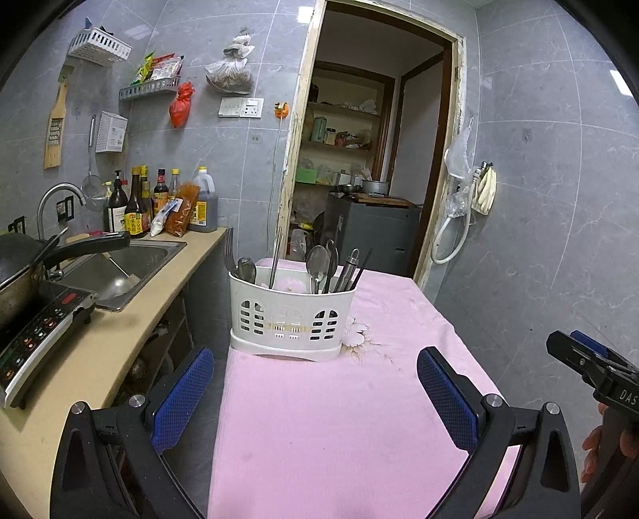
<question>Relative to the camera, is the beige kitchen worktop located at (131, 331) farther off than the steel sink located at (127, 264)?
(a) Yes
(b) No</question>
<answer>b</answer>
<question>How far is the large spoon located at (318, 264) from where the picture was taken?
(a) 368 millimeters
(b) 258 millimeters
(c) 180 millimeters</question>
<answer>a</answer>
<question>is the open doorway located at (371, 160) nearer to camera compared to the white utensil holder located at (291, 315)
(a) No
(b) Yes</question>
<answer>a</answer>
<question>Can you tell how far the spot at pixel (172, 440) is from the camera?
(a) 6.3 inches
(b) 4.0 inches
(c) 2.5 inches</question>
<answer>c</answer>
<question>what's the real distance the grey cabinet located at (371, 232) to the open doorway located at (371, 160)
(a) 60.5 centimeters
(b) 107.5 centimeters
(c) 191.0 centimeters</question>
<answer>b</answer>
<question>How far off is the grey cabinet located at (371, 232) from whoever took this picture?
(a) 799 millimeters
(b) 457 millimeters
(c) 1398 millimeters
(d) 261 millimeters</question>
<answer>c</answer>
